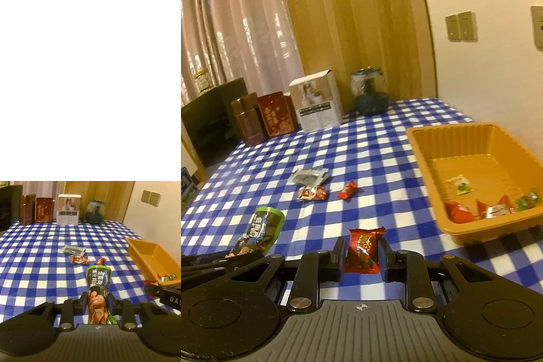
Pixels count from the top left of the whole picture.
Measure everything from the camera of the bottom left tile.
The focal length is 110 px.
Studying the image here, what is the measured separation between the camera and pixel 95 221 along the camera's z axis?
25.99 inches

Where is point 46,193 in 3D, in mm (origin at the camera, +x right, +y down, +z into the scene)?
(-630, -1060, 1119)

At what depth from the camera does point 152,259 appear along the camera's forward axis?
469mm

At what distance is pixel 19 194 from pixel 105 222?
82.5 cm

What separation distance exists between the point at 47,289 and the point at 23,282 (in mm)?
80

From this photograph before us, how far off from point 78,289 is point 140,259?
236mm

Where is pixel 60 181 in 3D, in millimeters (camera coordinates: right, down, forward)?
(-435, -1192, 1053)

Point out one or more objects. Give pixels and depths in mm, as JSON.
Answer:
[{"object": "checked tablecloth", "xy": [27, 263], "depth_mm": 323}, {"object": "green-topped snack pouch", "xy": [99, 286], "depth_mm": 155}]

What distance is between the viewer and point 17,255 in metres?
0.34

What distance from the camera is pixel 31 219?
0.55 m

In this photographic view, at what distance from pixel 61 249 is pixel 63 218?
0.30 metres

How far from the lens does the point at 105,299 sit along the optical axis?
0.14 meters

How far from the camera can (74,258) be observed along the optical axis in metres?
0.36

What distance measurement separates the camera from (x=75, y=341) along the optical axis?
0.05 metres

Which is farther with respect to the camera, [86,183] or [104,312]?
[86,183]

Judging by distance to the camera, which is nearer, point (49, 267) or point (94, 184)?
point (49, 267)

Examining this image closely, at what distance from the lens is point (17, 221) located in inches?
23.36

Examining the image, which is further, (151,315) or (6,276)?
(6,276)
